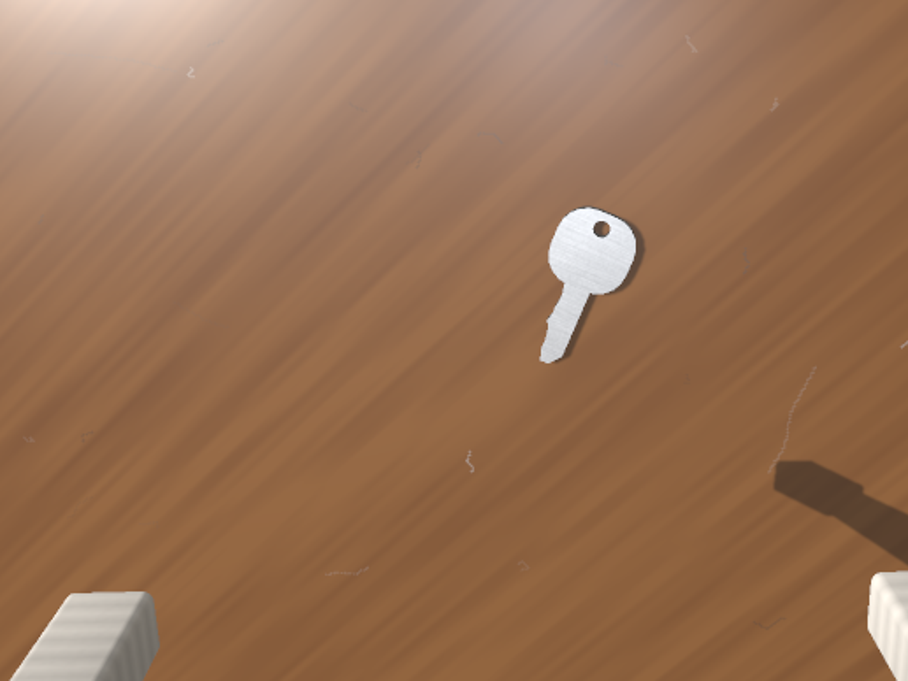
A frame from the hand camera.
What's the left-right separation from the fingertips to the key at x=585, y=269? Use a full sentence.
Taken left-right from the claw, the key at x=585, y=269 is located 1.9 centimetres to the right.
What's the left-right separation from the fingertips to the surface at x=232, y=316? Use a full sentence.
Taken left-right from the claw, the surface at x=232, y=316 is located 6.9 centimetres to the left.
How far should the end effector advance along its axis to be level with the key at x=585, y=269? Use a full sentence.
The approach-axis offset between the TCP and the key at x=585, y=269 is 13.6 centimetres.
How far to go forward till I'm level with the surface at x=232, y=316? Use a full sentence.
Along where the gripper points, the separation between its tips and the surface at x=232, y=316 is 15.0 centimetres.
